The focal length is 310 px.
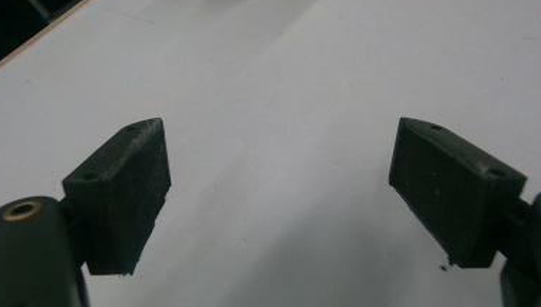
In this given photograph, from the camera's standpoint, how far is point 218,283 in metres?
0.12

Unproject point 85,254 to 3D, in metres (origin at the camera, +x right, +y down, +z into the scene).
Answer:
(-0.044, 0.024, 0.072)

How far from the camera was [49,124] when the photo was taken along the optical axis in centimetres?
23.0

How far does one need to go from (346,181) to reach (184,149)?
8.9 centimetres

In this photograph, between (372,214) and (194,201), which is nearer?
(372,214)

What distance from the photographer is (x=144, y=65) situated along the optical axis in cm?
23.8

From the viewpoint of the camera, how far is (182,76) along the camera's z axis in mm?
212

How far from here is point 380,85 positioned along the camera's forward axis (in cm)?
15.5

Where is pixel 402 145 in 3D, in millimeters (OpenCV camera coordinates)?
(42, -2, 99)

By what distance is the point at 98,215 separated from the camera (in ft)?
0.23

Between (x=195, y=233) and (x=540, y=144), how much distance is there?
0.456 ft

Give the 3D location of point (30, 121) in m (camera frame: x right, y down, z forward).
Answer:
(-0.190, -0.026, 0.241)

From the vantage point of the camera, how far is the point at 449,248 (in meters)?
0.08

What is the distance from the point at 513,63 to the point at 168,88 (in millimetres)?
189

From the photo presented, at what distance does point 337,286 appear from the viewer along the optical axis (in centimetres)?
10.7

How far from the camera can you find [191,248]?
13.2 centimetres

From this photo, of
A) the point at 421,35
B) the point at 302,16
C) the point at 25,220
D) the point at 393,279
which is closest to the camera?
the point at 25,220

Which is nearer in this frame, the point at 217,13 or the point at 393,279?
the point at 393,279

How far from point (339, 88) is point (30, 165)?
206 millimetres

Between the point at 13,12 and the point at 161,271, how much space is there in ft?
5.24

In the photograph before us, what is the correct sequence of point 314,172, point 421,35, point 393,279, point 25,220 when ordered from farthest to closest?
point 421,35 > point 314,172 > point 393,279 > point 25,220

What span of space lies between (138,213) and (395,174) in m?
0.08
